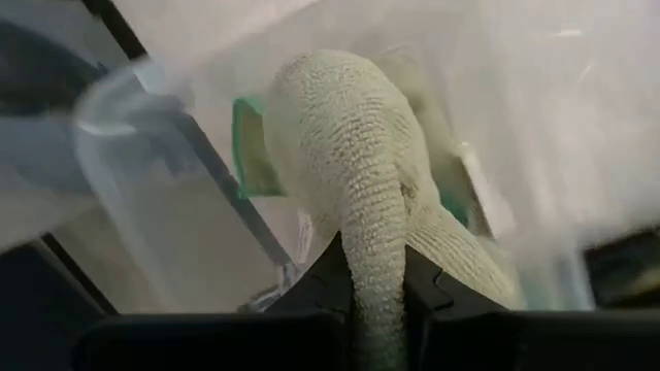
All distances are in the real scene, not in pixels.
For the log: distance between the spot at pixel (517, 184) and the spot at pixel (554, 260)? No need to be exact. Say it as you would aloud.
Eight centimetres
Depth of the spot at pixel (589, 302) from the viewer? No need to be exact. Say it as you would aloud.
Twenty-seven centimetres
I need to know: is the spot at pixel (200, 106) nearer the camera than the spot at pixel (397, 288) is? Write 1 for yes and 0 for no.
0
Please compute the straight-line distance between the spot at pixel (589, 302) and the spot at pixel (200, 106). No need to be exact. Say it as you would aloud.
Thirty-seven centimetres
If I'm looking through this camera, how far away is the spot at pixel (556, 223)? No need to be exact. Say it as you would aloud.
Twenty-eight centimetres
